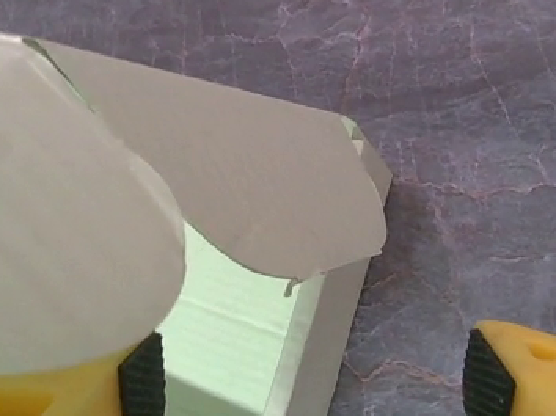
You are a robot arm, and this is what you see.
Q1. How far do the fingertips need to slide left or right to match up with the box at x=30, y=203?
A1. I'd say 1.2in to the left.

